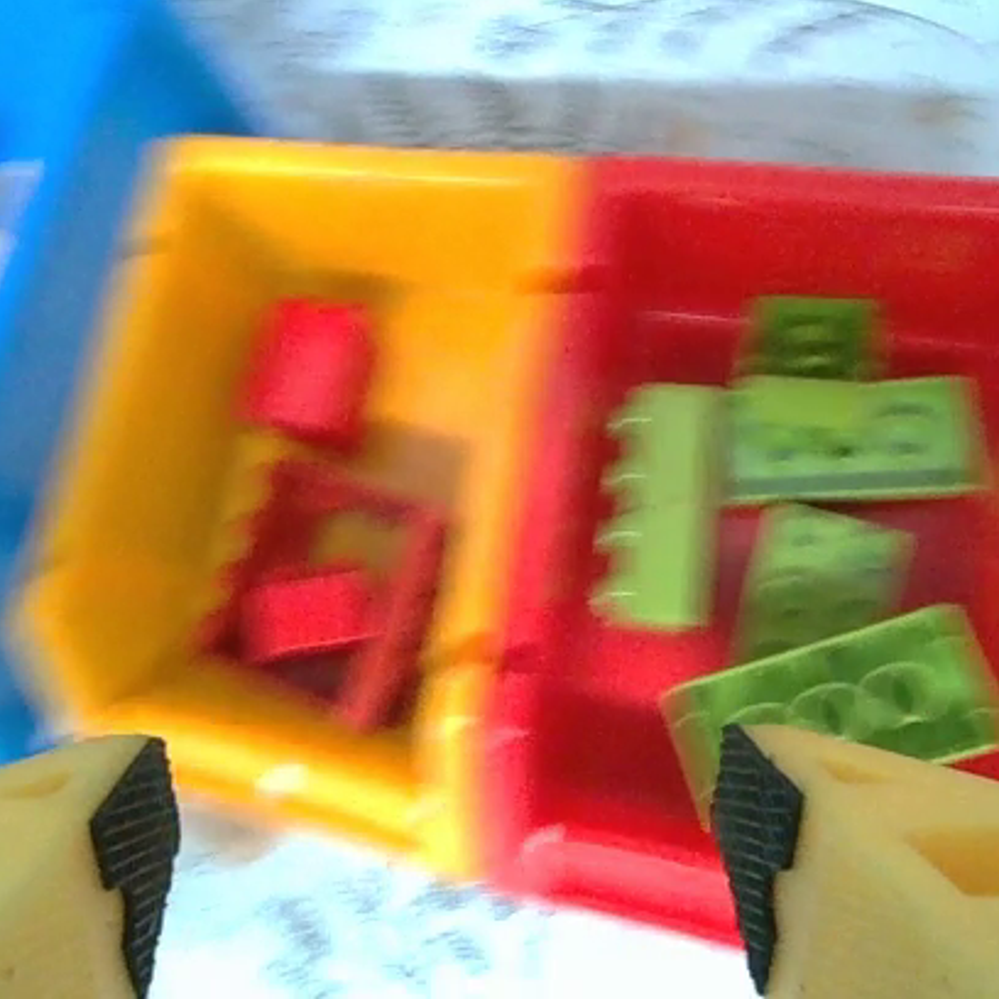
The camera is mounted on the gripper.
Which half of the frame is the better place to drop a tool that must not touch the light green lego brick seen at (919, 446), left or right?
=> left
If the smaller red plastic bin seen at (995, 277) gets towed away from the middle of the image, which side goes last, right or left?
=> left
